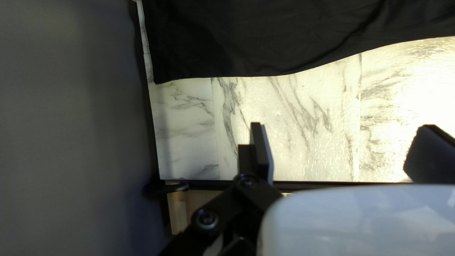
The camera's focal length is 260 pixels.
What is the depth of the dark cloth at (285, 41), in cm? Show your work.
Actual size ≈ 51.3 cm
Edge pixels: (149, 41), (402, 41)
Apparent size = 402 - 149 = 253 px
Distance = focal length * actual size / apparent size = 260 * 51.3 / 253 = 52.7 cm
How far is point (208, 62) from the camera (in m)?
0.56
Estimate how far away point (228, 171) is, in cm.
60.6
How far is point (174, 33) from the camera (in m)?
0.57
